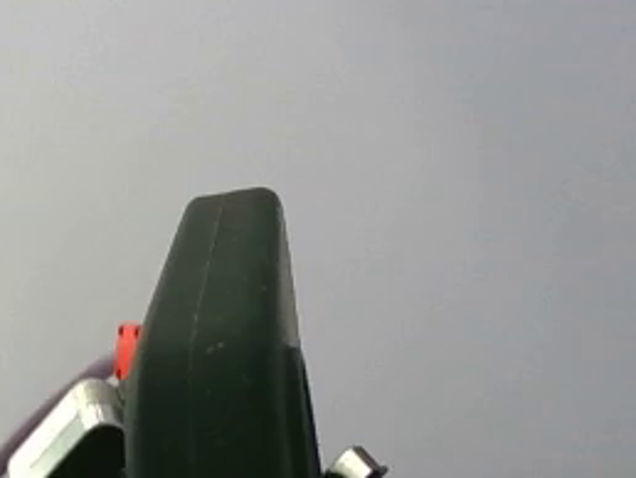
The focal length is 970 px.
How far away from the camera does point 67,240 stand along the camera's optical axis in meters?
0.787

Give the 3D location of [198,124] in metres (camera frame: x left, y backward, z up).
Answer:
(0.089, -0.744, 0.083)

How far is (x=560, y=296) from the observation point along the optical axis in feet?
2.349

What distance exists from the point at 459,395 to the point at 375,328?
0.274 ft

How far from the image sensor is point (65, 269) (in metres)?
0.793

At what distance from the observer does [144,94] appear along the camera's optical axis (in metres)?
0.748

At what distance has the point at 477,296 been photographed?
0.729 metres

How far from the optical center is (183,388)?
0.075m

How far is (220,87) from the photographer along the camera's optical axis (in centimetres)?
73.5

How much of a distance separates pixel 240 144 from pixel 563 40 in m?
0.241

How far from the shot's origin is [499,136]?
0.701 metres

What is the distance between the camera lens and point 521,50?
686 mm

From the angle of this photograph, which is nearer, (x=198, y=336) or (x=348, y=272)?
(x=198, y=336)

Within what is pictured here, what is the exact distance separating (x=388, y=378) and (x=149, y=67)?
0.971 ft

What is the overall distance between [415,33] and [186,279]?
63.0 centimetres

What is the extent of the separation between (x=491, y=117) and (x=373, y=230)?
4.64 inches

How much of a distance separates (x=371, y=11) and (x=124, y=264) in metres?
0.273

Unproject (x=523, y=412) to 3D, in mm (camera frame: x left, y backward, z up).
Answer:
(-159, -740, -135)

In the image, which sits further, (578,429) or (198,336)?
(578,429)

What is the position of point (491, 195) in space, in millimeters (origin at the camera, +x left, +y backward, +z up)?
(-125, -711, 30)
